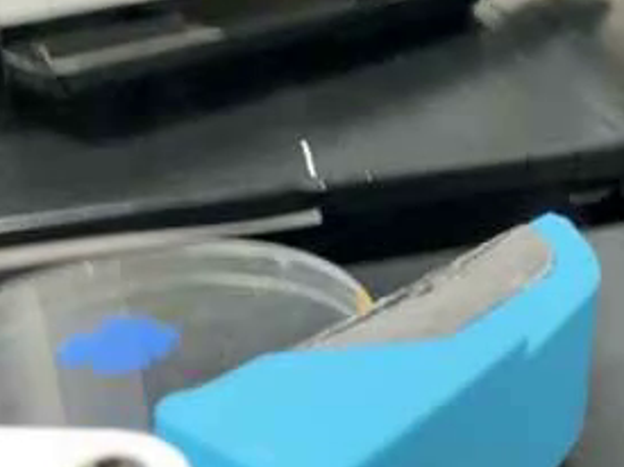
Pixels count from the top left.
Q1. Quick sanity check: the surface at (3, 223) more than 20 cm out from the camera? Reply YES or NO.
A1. YES.

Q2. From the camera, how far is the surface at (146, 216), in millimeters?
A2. Approx. 305 mm.

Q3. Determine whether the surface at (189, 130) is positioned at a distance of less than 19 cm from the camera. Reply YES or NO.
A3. NO.

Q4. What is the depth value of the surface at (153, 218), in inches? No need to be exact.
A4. Approx. 12 in.

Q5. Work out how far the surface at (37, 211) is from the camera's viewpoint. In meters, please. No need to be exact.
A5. Approx. 0.31 m.

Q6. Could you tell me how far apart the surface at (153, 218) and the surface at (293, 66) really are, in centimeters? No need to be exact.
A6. Approx. 14 cm.

